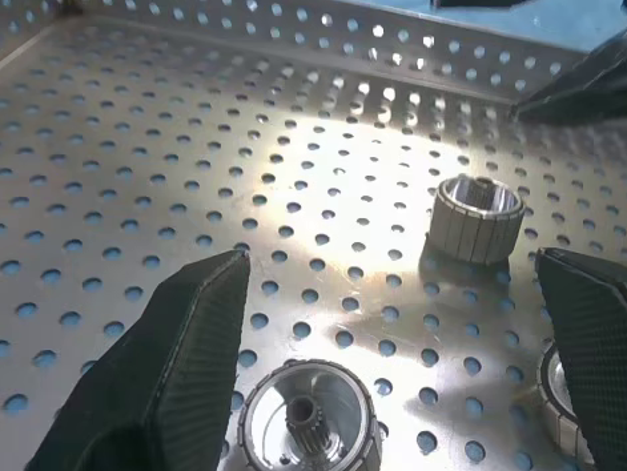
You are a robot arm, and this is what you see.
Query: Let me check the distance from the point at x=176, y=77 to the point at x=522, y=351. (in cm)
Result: About 22.0 cm.
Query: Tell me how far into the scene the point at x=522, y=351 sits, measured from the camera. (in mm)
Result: About 184 mm.
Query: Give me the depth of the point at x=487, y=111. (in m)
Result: About 0.299 m.
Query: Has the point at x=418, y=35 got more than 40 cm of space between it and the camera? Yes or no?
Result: No.
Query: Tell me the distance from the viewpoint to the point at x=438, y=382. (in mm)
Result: About 173 mm.
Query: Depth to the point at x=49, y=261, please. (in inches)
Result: About 7.6 in.
